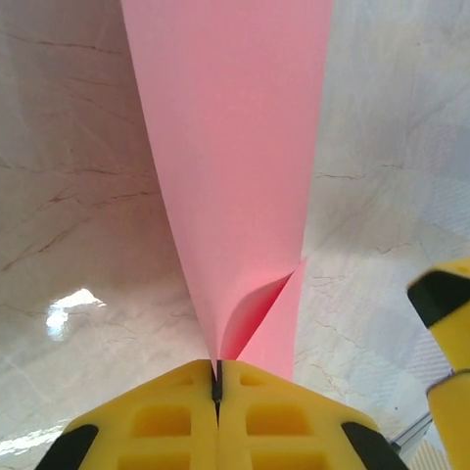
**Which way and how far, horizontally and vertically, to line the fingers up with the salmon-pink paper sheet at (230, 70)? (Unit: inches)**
You'd go 0.1 inches right and 2.6 inches up.

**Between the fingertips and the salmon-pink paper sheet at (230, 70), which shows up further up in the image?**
In the image, the salmon-pink paper sheet at (230, 70) appears further up.

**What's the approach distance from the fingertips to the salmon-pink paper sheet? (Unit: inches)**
Something like 1.9 inches.

